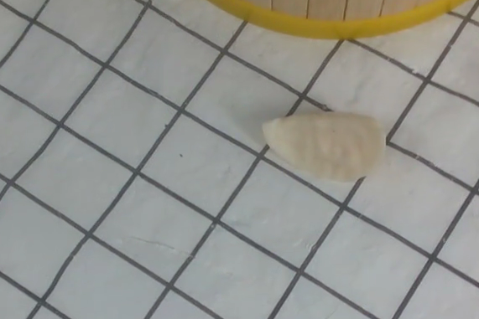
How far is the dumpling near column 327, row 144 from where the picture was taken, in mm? 358 millimeters.
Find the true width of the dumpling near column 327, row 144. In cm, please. Roughly 3.2 centimeters.
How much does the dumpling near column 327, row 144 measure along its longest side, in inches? Roughly 2.2 inches at its longest.
